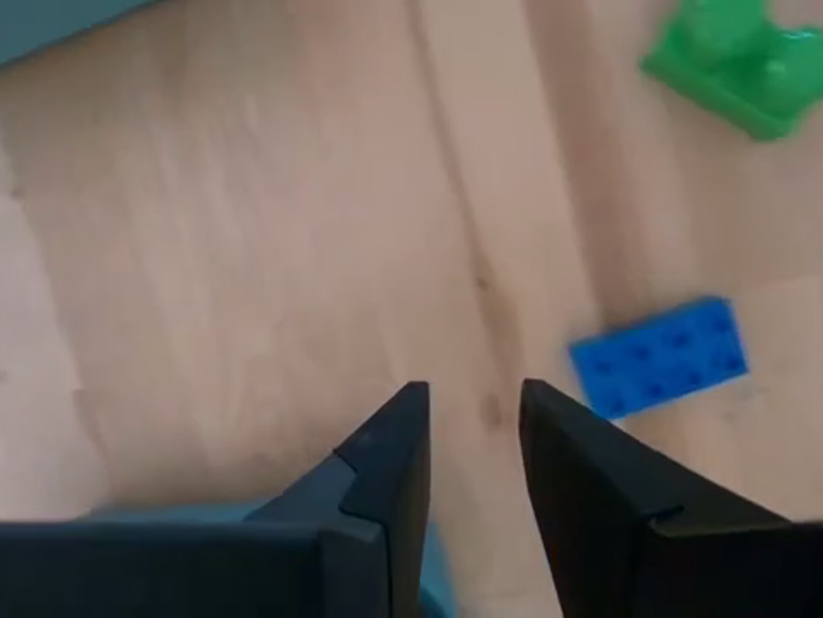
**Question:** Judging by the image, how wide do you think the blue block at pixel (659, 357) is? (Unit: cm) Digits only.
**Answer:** 3.3

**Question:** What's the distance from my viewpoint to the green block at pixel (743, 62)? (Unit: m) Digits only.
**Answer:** 0.203

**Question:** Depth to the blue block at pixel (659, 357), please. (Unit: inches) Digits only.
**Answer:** 8.8

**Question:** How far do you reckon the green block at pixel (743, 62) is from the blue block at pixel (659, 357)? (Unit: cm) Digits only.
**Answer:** 11.4

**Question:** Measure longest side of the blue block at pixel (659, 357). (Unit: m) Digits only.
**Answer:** 0.066

